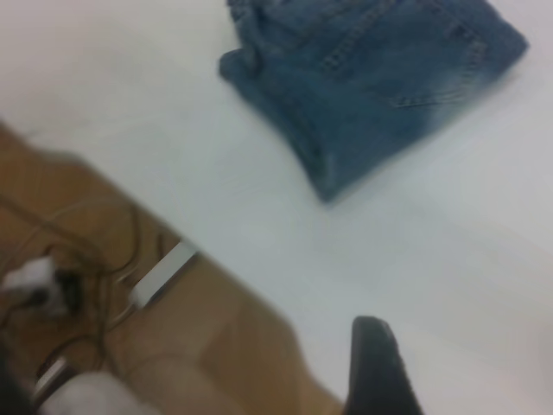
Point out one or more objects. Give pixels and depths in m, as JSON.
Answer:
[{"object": "brown floor", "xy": [216, 345], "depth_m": 1.437}, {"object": "white power strip", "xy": [160, 277], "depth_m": 1.547}, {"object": "pants", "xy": [371, 78], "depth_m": 0.512}]

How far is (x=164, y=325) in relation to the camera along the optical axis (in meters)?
1.49

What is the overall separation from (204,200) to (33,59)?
345mm

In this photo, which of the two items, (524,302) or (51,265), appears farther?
(51,265)

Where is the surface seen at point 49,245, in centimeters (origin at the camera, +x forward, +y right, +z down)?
(170.1, -71.4, 10.7)

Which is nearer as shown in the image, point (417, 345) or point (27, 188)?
point (417, 345)

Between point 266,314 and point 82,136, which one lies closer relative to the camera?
point 266,314

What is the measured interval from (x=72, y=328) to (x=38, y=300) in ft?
0.42

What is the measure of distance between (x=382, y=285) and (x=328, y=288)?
4.6 cm

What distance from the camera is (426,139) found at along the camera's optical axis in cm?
52.5

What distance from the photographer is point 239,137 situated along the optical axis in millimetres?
567

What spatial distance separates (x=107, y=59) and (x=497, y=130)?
0.47 meters

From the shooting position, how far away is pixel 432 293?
0.44 metres

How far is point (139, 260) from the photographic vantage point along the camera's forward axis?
63.80 inches

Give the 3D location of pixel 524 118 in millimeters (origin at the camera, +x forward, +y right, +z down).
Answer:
(520, 247, -92)

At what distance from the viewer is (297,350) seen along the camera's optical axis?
438 millimetres

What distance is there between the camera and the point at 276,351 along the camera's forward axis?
140.0cm

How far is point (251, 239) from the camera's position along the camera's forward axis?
0.50 metres
